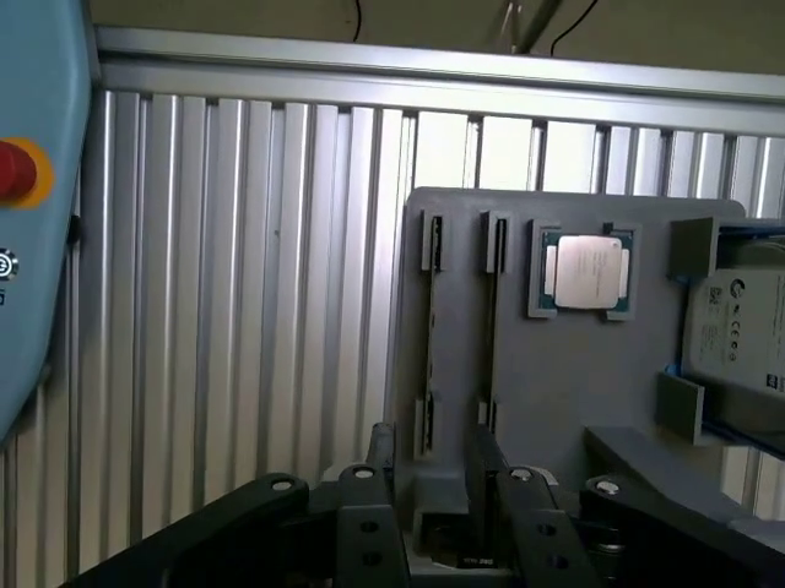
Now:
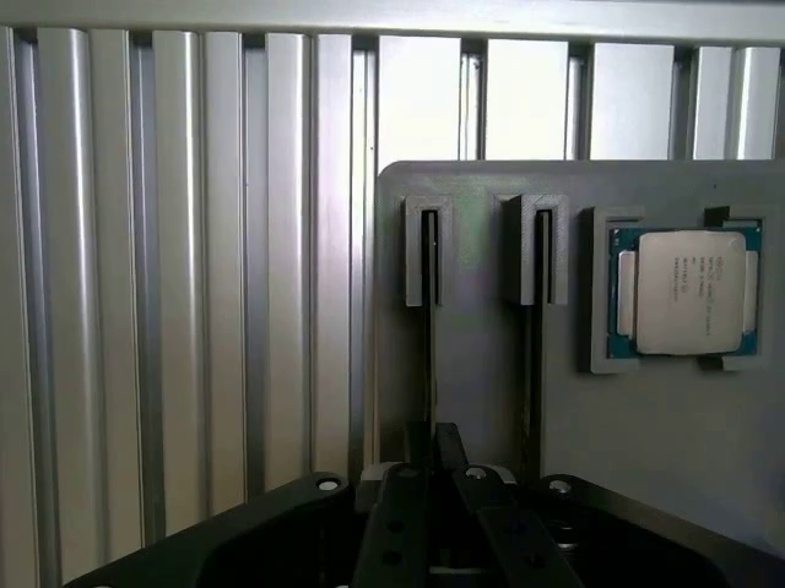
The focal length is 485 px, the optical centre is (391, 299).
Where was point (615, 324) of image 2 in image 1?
[543, 288]
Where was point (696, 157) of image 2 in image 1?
[607, 191]
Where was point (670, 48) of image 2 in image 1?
[593, 126]
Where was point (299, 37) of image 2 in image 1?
[371, 110]
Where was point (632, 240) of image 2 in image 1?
[555, 240]
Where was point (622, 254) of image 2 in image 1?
[549, 247]
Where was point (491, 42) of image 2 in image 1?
[485, 118]
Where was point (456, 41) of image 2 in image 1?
[465, 116]
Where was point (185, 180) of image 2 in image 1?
[299, 190]
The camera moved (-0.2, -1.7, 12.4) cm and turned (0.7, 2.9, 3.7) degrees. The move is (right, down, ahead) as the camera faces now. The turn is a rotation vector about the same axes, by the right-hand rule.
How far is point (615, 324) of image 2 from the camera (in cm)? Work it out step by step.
Same point in image 1: (543, 288)
Lens distortion: small
Corrected for the turn = (543, 288) rotated by (-0.7, -2.9, -3.7) degrees = (516, 285)
Disparity in x = 516 - 615 = -99 px
Pixels from centre = 516 - 391 = 125 px
Depth = (focal length * move right - pixels from centre * move ahead) / disparity = (485 * (-0.2) - 125 * 12.4) / (-99) = (-97 - 1550) / (-99) = -1647 / (-99) = 16.6 cm
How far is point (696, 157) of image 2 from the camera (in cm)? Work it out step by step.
Same point in image 1: (607, 191)
Lens distortion: small
Corrected for the turn = (607, 191) rotated by (-0.7, -2.9, -3.7) degrees = (571, 187)
Disparity in x = 571 - 696 = -125 px
Pixels from centre = 571 - 391 = 180 px
Depth = (focal length * move right - pixels from centre * move ahead) / disparity = (485 * (-0.2) - 180 * 12.4) / (-125) = (-97 - 2232) / (-125) = -2329 / (-125) = 18.6 cm
